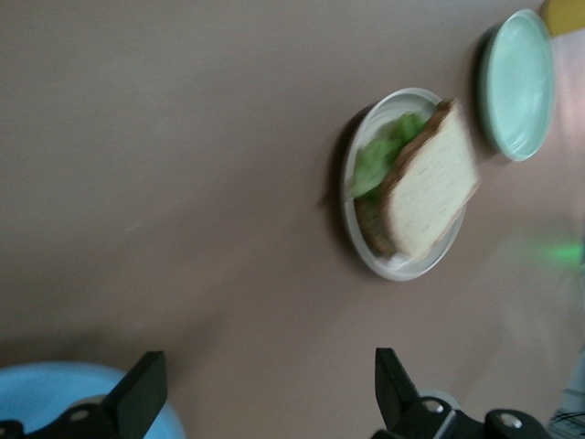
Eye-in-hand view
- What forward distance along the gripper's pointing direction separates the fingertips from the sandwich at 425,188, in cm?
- Approximately 19.7 centimeters.
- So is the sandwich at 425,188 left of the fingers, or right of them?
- I'm going with right.
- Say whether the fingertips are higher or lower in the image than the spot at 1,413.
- The fingertips are higher in the image.
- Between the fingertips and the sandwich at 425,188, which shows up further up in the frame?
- In the frame, the sandwich at 425,188 appears further up.
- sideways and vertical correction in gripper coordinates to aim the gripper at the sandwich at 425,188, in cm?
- The gripper should go 14.0 centimeters right and 8.0 centimeters up.
